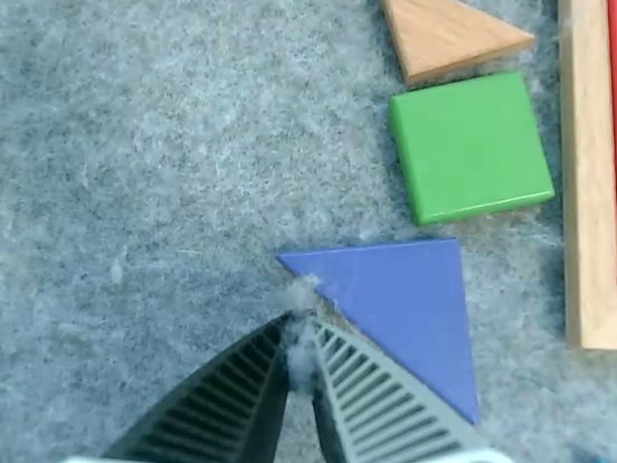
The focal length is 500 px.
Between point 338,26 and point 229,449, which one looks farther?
point 338,26

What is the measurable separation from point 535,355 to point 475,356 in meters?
0.015

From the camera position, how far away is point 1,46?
0.160 m

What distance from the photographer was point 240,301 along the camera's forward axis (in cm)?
14.0

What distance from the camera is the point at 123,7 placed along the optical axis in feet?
0.514

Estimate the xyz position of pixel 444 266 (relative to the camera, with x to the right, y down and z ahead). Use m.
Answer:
(0.034, 0.009, 0.126)

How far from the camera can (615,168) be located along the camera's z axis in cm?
12.6

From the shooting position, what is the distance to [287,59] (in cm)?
14.8

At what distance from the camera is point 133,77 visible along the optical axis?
15.3cm

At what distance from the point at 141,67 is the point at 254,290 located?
75 millimetres

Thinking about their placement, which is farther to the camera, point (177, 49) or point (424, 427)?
point (177, 49)

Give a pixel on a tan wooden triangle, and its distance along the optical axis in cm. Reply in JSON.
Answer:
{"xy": [445, 26], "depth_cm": 13.5}

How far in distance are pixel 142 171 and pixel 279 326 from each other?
6.3cm

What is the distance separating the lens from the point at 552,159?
13.5cm

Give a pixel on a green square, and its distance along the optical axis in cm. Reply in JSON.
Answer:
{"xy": [470, 145], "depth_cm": 12.9}

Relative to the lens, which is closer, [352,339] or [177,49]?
[352,339]

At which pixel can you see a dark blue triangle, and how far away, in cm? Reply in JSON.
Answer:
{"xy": [406, 304], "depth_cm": 12.5}

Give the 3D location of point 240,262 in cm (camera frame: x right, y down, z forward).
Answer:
(-1.9, 0.9, 14.1)

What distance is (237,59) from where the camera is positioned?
0.491ft

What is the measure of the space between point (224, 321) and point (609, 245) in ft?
0.330
